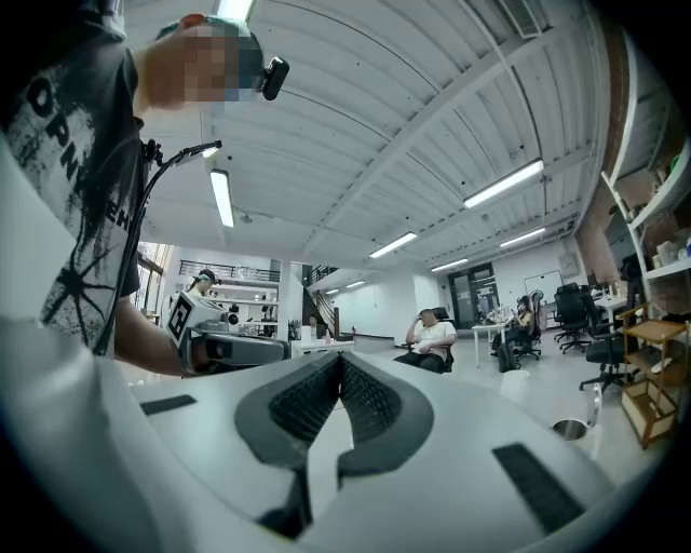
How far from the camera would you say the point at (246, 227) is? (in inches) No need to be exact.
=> 120 inches, roughly.
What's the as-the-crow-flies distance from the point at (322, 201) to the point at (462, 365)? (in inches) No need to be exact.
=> ~157 inches
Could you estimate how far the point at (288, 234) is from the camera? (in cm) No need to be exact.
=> Estimated at 348 centimeters.
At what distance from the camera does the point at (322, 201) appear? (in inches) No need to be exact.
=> About 98 inches from the camera.
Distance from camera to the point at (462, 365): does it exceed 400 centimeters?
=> no
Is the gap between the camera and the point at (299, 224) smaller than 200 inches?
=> yes
